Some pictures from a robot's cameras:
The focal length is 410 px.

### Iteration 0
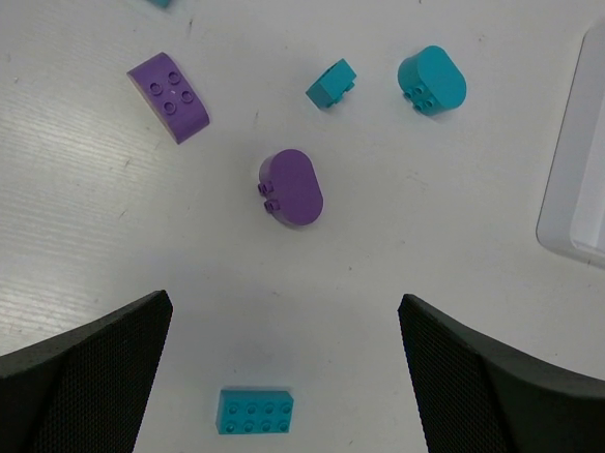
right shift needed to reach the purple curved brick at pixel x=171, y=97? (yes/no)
No
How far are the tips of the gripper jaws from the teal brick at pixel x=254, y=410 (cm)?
~23.0 cm
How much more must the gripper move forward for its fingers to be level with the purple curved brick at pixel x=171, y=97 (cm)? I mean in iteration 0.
~19.4 cm

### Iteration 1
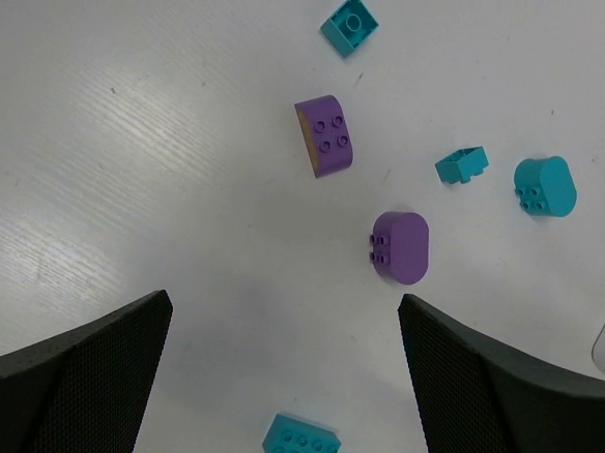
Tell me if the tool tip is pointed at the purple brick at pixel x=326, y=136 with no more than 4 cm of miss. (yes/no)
No
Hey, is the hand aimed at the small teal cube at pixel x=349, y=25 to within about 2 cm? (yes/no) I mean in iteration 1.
No
